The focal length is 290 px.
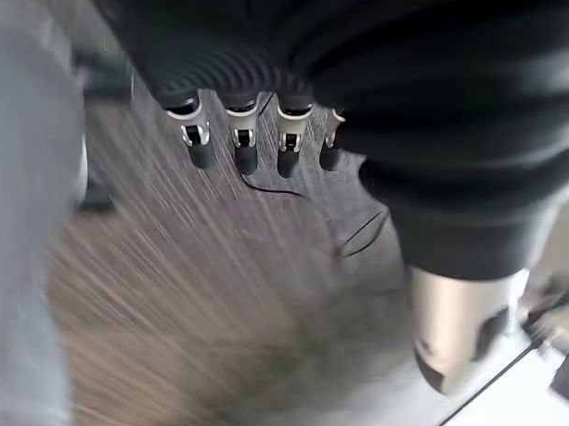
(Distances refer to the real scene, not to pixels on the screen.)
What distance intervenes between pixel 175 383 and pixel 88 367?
269 mm

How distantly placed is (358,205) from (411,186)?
88.8cm

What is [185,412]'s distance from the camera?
0.985 meters

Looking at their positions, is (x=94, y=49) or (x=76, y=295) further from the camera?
(x=76, y=295)

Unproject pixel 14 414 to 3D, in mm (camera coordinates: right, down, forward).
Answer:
(-135, 101, 140)

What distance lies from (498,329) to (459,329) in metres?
0.012

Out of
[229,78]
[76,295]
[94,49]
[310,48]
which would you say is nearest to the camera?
[310,48]

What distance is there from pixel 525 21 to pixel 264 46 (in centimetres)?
5.0

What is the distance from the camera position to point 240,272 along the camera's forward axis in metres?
0.838

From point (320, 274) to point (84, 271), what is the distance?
667mm

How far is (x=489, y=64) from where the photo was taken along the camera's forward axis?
1.80 inches

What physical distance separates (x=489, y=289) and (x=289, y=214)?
0.748 metres

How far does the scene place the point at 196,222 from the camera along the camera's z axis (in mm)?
717

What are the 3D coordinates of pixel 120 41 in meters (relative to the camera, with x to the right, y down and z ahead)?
(-0.046, -0.048, 0.086)

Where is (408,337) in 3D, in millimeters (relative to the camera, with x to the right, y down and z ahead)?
(678, 681, 1537)

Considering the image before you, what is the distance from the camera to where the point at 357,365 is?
55.28 inches

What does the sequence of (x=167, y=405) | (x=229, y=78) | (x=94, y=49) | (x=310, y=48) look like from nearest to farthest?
1. (x=310, y=48)
2. (x=229, y=78)
3. (x=94, y=49)
4. (x=167, y=405)

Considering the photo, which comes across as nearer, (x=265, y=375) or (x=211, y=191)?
(x=211, y=191)

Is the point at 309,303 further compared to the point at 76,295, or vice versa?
the point at 309,303

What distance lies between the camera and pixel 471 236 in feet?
0.216

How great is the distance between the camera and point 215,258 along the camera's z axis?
78.4 centimetres

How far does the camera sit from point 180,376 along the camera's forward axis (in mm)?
905

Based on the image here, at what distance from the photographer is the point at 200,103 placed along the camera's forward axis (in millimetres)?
125
